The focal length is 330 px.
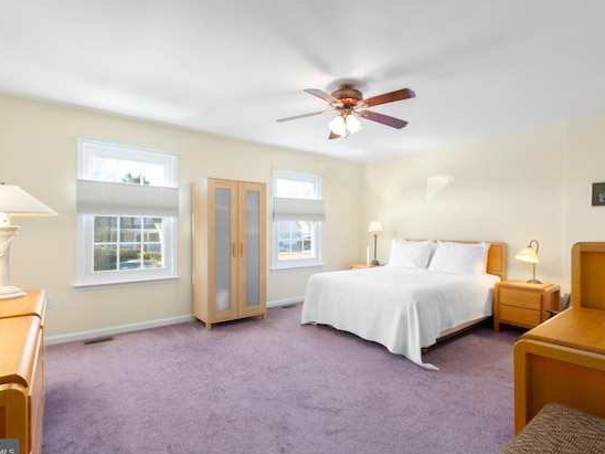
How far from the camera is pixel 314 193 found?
5573 mm

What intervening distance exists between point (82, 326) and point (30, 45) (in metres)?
2.63

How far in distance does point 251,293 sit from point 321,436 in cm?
240

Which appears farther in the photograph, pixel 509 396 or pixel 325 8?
pixel 509 396

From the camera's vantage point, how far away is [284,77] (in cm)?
270

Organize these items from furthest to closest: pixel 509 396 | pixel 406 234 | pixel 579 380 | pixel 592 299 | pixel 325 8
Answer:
pixel 406 234 > pixel 509 396 > pixel 325 8 > pixel 592 299 > pixel 579 380

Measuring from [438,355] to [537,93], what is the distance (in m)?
2.57

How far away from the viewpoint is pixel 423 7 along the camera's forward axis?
1.88 m

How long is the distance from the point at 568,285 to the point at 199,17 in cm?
452

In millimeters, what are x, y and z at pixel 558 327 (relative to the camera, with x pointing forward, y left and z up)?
(1281, -978, -385)

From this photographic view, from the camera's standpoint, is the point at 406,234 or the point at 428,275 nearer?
the point at 428,275

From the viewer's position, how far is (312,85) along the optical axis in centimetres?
284

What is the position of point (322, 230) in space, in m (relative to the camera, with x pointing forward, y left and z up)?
(5.57, -0.34, -0.05)

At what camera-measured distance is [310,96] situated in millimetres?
3076

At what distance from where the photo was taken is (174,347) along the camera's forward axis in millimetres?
3267

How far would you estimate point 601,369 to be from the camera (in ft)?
3.45

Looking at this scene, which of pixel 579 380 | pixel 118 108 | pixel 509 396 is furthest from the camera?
pixel 118 108

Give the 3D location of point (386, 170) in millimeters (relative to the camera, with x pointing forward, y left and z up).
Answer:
(5726, -1455, 975)

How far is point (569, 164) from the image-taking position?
3779 mm

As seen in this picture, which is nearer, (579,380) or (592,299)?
(579,380)

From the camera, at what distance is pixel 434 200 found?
5.05 meters

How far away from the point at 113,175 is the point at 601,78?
4.73m

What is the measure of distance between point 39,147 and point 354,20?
10.5 feet
